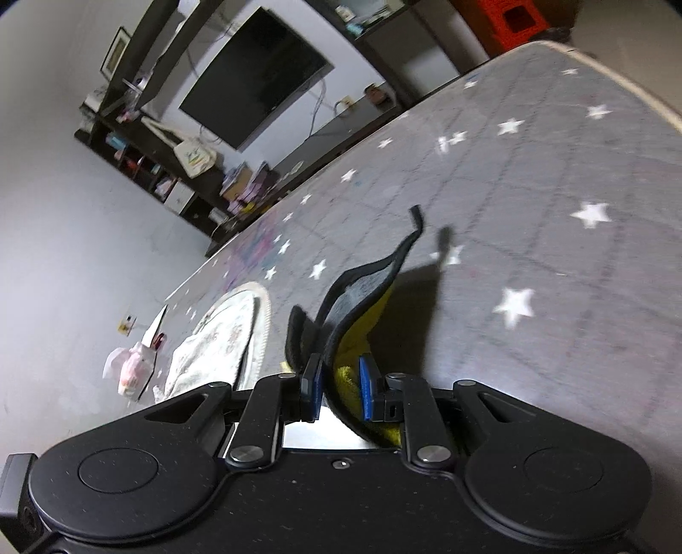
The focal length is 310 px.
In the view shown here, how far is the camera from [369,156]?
0.412m

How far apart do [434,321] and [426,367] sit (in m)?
0.031

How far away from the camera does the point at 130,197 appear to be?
7.289 ft

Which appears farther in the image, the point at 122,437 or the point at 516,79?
the point at 516,79

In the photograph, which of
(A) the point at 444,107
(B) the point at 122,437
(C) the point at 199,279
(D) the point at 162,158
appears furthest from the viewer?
(D) the point at 162,158

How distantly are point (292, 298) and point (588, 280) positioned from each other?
11.17 inches

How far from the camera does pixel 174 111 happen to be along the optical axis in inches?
81.96

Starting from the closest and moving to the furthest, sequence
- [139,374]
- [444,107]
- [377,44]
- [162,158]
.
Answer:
[444,107] < [139,374] < [377,44] < [162,158]

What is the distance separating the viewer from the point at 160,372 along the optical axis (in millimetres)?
581

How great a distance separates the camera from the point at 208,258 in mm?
2685

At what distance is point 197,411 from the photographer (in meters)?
0.070

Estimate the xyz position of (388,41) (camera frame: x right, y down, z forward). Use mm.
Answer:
(287, -1478, 1527)

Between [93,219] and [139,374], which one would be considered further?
[93,219]

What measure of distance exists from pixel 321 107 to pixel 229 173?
39.15 inches

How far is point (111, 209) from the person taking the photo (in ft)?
6.744

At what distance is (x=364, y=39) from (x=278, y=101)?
0.813 m

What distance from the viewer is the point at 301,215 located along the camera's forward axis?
45.9 centimetres

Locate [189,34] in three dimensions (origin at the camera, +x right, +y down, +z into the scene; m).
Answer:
(-1.031, -1.690, 1.483)

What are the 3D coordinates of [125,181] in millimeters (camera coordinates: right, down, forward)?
(-1879, -885, 2212)

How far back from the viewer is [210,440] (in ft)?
0.214

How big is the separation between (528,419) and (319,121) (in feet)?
8.094

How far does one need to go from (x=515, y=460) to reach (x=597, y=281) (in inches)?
5.35

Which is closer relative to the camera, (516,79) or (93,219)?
(516,79)
